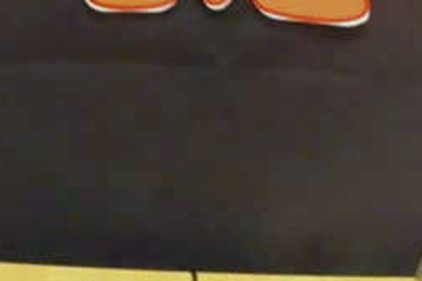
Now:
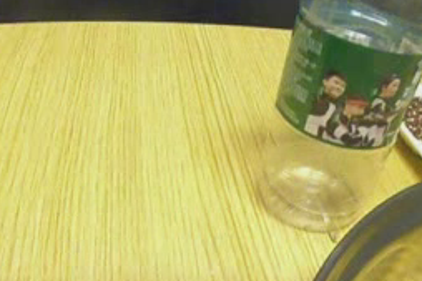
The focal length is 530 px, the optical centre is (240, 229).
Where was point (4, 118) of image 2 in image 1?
out of view
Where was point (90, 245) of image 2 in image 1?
out of view
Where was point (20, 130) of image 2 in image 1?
out of view
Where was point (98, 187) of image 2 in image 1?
out of view
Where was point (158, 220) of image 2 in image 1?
out of view
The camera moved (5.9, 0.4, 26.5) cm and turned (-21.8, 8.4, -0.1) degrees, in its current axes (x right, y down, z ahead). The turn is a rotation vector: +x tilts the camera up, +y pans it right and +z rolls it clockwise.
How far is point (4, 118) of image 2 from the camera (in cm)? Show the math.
In image 1: out of view, so can't triangulate
Depth by eye ≈ 30.6 cm
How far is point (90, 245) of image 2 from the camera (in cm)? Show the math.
In image 1: out of view, so can't triangulate
Depth by eye ≈ 24.3 cm
